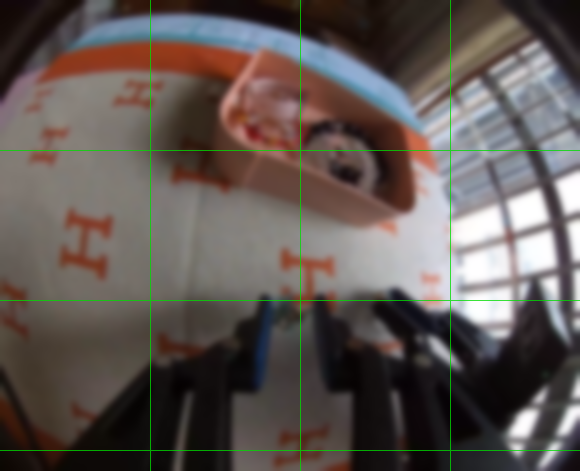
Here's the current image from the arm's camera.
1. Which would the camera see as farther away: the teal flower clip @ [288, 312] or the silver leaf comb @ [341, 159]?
silver leaf comb
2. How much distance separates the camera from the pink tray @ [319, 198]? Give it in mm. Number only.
162
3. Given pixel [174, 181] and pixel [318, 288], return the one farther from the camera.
pixel [318, 288]
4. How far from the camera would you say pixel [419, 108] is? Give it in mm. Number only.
534
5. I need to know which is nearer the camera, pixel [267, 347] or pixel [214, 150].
pixel [267, 347]
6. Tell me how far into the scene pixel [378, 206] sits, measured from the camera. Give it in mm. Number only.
155
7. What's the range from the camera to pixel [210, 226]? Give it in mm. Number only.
148
